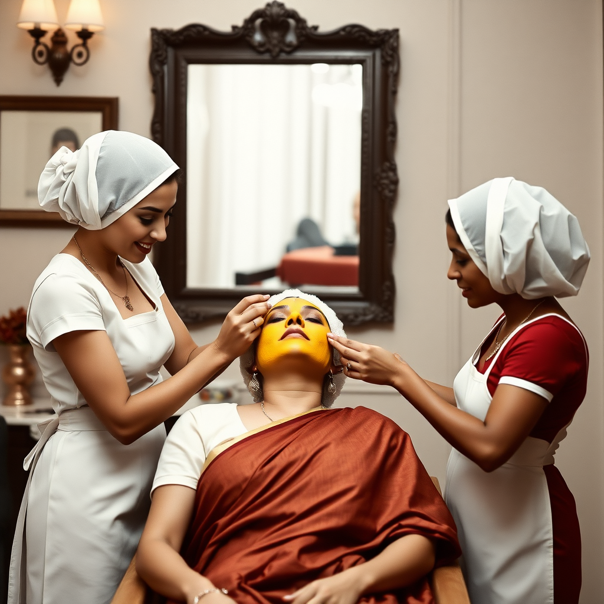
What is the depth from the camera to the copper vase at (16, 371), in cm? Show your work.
Opposite edges: (18, 344), (18, 406)
Physical size across the line of sight ≈ 30.2 cm
Apparent size = 406 − 344 = 62 px
Focal length ≈ 670 px
Distance = focal length × physical size ÷ apparent size = 670 × 30.2 ÷ 62 = 326.4 cm
